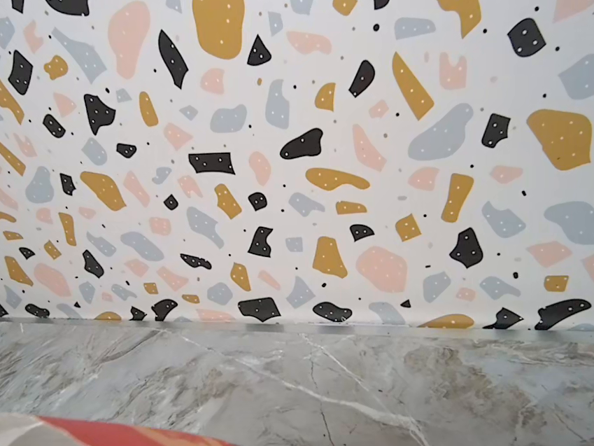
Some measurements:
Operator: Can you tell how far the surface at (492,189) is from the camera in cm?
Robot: 47.0
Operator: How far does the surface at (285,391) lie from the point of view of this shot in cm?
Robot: 48.9
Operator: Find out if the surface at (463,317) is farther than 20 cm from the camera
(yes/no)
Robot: yes
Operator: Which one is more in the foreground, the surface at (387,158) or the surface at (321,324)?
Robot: surface at (387,158)
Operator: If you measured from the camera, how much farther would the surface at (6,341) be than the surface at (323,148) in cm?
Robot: 19.1
